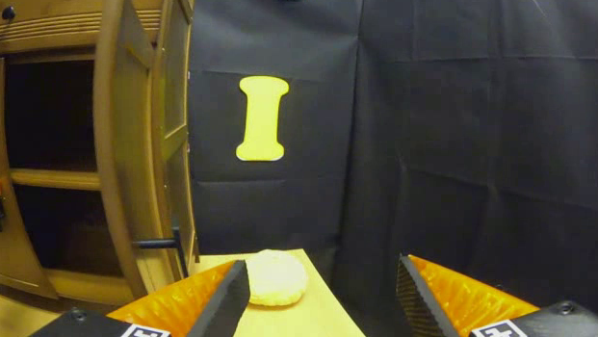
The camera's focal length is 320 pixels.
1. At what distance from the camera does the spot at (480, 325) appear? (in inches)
I'd say 3 inches.
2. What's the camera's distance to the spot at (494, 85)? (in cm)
Approximately 64 centimetres.
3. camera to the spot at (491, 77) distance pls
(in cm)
That's 64 centimetres.
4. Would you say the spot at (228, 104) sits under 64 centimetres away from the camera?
Nope.
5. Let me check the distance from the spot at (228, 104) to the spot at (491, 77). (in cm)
Around 80 centimetres.
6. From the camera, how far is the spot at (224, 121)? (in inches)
It's about 39 inches away.
